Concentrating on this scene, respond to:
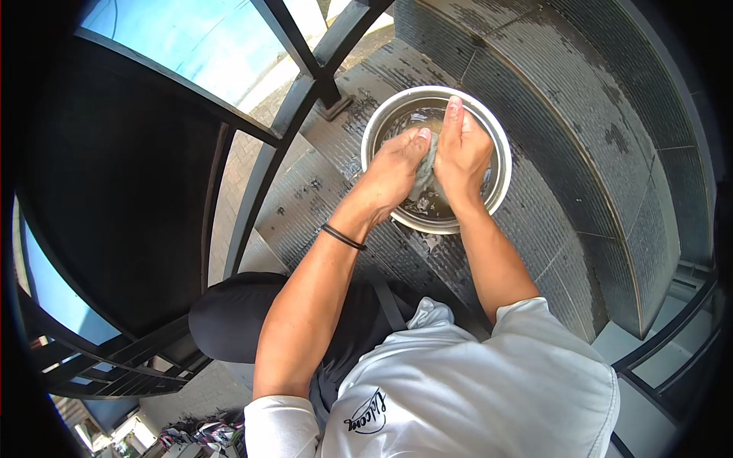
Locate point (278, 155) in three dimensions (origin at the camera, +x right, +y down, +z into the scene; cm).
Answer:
(-17.1, -14.5, 38.8)

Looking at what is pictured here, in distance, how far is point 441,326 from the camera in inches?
14.04

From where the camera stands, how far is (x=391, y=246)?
1.907ft

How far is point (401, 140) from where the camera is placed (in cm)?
24.9

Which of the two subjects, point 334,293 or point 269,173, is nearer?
point 334,293

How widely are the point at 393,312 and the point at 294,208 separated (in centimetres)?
37.2

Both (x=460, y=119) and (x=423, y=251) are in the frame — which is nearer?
(x=460, y=119)

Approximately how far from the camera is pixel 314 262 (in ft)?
0.773

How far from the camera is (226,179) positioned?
2332 mm

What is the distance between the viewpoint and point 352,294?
1.371 feet

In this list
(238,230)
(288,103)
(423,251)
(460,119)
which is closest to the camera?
(460,119)

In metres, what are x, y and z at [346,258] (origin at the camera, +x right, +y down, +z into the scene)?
(-0.028, 0.025, 0.248)

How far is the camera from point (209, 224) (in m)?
0.359

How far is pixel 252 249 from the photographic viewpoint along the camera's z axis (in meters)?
0.779

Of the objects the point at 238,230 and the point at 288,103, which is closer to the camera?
the point at 288,103

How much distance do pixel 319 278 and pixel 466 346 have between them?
7.09 inches

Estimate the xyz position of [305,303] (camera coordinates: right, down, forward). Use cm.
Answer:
(-6.9, 6.9, 22.5)

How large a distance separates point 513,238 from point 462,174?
9.32 inches

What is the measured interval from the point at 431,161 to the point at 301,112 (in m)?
0.226

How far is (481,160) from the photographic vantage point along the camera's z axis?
235mm

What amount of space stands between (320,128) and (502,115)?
0.344 m

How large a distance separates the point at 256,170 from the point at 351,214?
0.927 ft

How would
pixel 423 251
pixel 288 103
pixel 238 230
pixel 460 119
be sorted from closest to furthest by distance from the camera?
pixel 460 119
pixel 288 103
pixel 423 251
pixel 238 230
